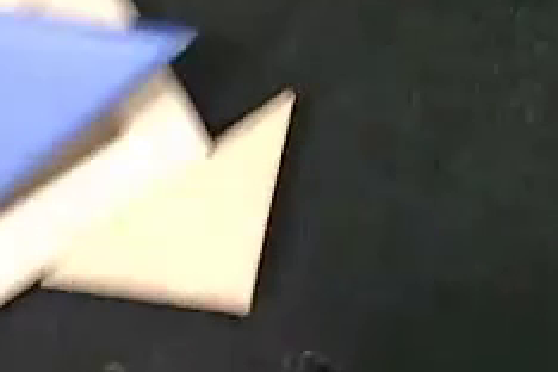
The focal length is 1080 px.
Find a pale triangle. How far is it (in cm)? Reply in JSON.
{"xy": [191, 227], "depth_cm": 18.0}
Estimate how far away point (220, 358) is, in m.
0.195
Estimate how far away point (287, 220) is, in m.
0.189
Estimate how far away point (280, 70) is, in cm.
18.1
